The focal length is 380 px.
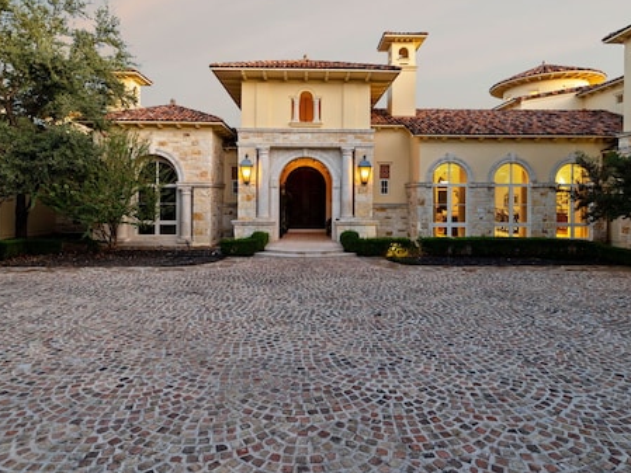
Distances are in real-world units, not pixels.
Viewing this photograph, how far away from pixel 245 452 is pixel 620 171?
1192 centimetres

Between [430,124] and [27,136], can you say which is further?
[430,124]

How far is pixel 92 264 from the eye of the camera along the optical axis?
464 inches

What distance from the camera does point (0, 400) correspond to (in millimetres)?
3673

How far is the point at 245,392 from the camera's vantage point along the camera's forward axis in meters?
3.84

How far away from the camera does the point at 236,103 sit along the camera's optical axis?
1789cm

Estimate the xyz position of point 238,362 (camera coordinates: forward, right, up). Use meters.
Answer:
(4.53, -0.90, -1.46)

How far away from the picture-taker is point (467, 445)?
119 inches

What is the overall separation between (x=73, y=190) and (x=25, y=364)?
9635 millimetres

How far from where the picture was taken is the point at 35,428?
128 inches

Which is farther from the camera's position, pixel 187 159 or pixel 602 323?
pixel 187 159

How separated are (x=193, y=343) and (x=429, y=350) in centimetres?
308

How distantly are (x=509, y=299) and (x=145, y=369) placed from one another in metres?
6.53

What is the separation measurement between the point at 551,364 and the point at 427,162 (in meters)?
12.7

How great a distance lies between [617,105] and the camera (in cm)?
1797

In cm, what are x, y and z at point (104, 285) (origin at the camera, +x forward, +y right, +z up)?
(876, -479, -109)

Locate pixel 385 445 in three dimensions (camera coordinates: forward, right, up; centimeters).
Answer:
(302, 54, -160)

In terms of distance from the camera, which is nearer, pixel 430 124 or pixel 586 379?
pixel 586 379

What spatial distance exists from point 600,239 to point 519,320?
1346cm

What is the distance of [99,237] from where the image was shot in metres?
15.6

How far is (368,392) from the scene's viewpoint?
12.6 feet

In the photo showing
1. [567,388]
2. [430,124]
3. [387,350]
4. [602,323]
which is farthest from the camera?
[430,124]

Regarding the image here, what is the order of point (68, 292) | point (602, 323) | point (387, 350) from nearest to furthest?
point (387, 350) < point (602, 323) < point (68, 292)
